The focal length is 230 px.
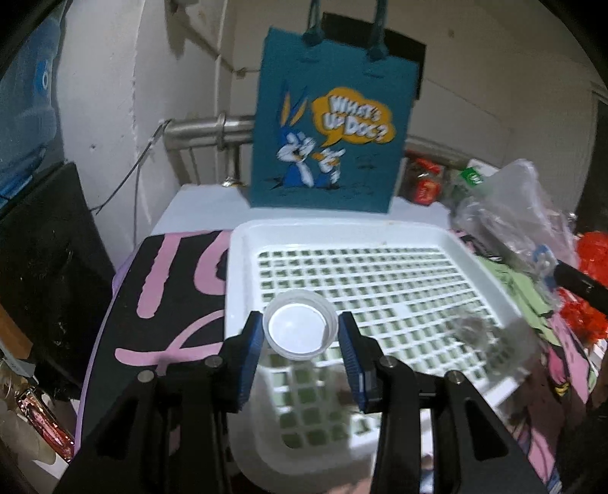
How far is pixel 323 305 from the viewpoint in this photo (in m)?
0.14

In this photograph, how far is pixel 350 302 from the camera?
21.7 centimetres

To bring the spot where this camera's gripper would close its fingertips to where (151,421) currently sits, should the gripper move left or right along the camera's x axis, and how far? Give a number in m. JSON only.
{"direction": "left", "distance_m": 0.045}

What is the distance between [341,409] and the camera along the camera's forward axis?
134 mm

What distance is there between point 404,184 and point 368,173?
0.17m

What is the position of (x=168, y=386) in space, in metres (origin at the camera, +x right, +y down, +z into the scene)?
(-0.048, 0.047, 0.065)

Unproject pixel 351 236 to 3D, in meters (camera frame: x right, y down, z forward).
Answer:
(0.063, -0.025, 0.290)

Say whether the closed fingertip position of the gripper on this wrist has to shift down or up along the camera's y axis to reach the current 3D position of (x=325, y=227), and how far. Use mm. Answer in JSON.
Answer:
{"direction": "up", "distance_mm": 70}

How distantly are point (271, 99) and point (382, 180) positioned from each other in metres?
0.24

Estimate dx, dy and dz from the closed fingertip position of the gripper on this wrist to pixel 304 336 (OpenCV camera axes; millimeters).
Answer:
(2, 11, -1)

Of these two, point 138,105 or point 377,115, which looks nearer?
point 138,105

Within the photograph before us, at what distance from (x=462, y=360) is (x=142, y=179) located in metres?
0.47

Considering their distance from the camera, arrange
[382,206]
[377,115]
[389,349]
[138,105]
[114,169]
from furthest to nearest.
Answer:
[382,206] > [377,115] > [114,169] > [138,105] > [389,349]

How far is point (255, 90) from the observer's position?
3.755 feet

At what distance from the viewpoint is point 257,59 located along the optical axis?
3.328 ft

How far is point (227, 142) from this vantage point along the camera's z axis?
386 mm

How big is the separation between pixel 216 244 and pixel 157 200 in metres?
0.19

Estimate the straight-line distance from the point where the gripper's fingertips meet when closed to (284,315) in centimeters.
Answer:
1.1

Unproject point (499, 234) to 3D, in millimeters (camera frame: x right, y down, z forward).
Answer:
(385, -43, 331)

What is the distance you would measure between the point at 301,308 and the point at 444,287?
0.21 metres

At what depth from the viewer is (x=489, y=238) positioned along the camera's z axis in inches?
13.81

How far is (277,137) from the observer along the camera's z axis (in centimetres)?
32.5

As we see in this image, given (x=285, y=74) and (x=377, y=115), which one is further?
(x=377, y=115)

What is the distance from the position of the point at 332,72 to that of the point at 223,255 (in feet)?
1.05

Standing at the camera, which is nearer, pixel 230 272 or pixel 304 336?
pixel 304 336

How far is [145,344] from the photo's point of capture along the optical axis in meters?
0.16

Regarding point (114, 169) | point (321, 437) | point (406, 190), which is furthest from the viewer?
point (406, 190)
